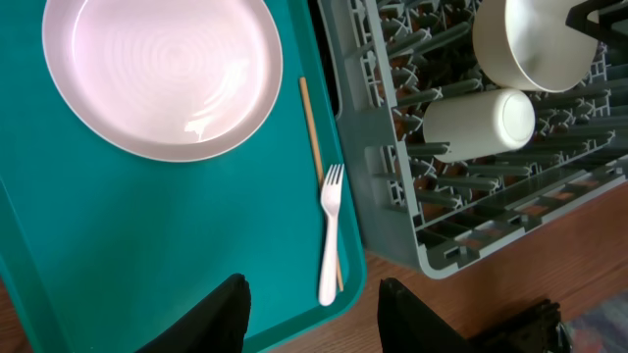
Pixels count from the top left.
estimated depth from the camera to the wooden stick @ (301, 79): 0.331 m
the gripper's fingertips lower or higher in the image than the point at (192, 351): higher
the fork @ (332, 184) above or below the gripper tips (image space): above
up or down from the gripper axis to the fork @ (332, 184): down
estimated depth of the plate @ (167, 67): 0.283 m
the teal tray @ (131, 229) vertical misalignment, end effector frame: 0.096 m down
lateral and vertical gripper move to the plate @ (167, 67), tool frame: 0.131 m left, 0.036 m up
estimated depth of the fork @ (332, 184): 0.338 m
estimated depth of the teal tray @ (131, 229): 0.284 m
